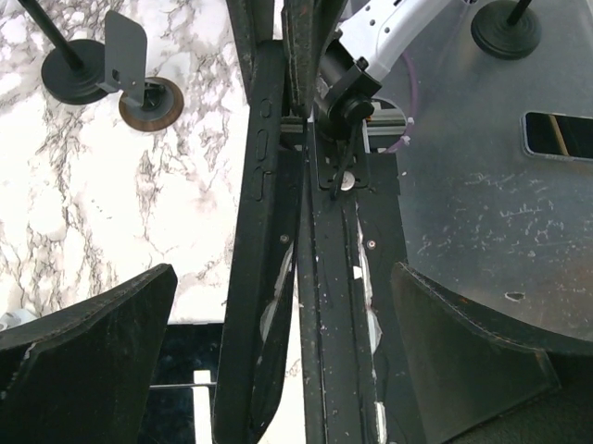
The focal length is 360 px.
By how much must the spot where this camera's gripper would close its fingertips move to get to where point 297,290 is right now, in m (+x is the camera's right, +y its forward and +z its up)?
(0.005, 0.316, -0.064)

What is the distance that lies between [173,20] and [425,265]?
0.56 meters

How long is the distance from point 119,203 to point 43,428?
46.8 cm

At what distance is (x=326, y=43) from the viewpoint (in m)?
0.16

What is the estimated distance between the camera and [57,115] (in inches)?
20.94

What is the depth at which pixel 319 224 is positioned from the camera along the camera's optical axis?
0.49 m

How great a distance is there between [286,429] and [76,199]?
40.5 cm

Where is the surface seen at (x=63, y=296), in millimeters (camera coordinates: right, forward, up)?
(-297, 452, -88)

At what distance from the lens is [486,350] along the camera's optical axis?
7.4 centimetres

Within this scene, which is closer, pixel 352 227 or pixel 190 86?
pixel 352 227

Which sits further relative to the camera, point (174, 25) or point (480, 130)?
point (174, 25)

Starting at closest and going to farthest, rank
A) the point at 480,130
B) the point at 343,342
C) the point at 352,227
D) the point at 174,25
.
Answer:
the point at 343,342 → the point at 352,227 → the point at 480,130 → the point at 174,25

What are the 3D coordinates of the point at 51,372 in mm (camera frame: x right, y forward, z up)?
(-51, 74, -30)

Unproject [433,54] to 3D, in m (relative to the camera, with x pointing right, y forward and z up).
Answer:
(0.219, 0.589, 0.283)

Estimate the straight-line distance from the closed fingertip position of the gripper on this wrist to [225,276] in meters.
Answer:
0.33

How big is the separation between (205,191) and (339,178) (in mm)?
186

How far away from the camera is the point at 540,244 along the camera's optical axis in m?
0.49

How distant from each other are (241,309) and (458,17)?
694 mm

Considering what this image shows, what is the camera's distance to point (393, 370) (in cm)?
43.8

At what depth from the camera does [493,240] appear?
494 mm

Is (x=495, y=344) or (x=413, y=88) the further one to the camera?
(x=413, y=88)

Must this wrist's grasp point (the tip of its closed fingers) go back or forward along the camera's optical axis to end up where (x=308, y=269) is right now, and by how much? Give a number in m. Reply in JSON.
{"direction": "forward", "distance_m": 0.326}

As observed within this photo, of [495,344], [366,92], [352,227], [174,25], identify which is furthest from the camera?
[174,25]

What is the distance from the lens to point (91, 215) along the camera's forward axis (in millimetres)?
486

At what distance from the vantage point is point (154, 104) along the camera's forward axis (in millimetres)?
526

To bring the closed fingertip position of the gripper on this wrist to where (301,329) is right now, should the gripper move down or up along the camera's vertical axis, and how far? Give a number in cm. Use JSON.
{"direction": "down", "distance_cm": 10.9}

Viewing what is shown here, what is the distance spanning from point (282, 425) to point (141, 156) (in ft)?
1.32
